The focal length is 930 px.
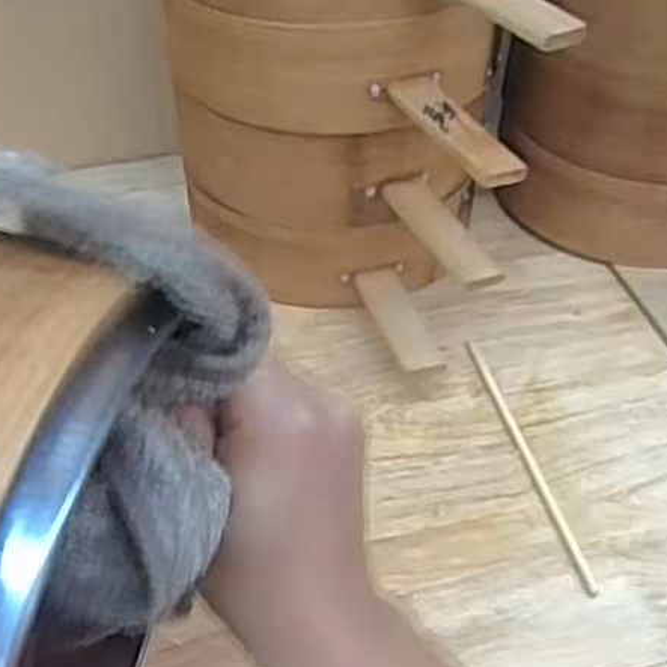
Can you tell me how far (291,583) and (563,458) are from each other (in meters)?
0.30

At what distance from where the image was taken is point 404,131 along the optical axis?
1.830 ft

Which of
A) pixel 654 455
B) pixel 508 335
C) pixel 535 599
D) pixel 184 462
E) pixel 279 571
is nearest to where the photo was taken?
pixel 184 462

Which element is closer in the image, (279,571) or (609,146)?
(279,571)

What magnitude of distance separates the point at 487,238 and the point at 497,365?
0.13 meters

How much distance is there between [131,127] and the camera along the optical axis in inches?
28.45

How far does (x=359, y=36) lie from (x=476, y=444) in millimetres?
228

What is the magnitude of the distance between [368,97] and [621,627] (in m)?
0.31

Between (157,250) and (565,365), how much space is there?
422 millimetres

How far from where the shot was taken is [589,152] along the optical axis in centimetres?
62.5

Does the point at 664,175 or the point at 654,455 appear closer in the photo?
the point at 654,455

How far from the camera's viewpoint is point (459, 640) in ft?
1.45

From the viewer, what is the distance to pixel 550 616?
455 mm

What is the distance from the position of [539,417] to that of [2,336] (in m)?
0.42

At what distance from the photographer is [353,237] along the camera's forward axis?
0.59 metres

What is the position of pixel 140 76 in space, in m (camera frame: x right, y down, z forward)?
(-0.140, -0.180, 0.710)

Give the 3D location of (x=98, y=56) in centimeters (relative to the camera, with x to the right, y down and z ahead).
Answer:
(-16.8, -19.2, 70.0)

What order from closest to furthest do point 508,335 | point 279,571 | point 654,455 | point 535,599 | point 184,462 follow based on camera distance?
point 184,462, point 279,571, point 535,599, point 654,455, point 508,335

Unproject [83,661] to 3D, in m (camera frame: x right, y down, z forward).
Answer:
(-0.090, 0.118, 0.319)

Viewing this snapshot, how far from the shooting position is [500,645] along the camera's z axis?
442 millimetres

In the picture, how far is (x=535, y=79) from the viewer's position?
0.66m

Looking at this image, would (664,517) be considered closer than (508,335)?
Yes

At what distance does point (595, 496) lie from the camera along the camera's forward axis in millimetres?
511
